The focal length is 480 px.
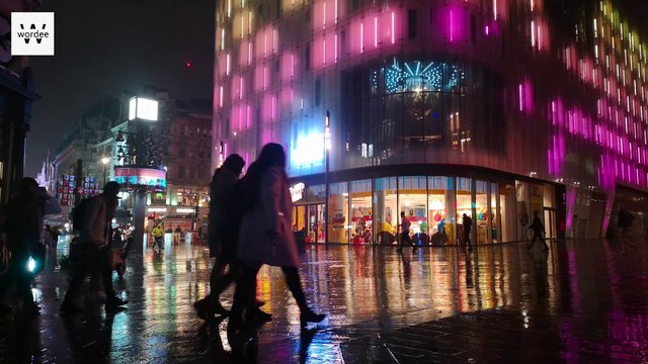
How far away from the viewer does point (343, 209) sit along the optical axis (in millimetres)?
34562

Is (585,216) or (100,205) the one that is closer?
(100,205)

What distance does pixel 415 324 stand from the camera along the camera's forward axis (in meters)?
5.36

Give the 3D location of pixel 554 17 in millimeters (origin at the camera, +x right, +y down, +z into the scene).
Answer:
(20284, -14489, 42469)

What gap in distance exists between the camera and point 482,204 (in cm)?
3209

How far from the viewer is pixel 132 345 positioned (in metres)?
4.55

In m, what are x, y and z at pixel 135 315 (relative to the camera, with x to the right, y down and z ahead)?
(-2.42, 1.72, 6.19)

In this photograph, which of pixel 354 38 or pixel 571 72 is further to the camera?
pixel 571 72

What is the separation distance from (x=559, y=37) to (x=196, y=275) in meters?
42.5

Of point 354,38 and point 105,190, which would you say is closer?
point 105,190

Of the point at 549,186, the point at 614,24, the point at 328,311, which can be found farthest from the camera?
the point at 614,24

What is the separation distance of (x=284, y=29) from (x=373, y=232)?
62.4 feet

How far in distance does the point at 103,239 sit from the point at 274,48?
36.2 meters

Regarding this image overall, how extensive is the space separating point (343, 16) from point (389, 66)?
6018 millimetres

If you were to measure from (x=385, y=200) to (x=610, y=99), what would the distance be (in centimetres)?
3805

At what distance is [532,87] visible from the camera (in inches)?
1469

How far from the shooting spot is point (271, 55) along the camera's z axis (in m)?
41.3

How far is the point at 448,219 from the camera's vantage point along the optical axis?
30.9m

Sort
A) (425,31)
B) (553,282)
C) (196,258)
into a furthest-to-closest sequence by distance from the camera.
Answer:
(425,31)
(196,258)
(553,282)

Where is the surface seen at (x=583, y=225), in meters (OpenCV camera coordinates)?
(24.06, 4.08, 44.69)

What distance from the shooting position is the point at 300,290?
5531 mm

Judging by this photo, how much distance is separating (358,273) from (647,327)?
23.5 ft

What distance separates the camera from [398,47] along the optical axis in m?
30.7
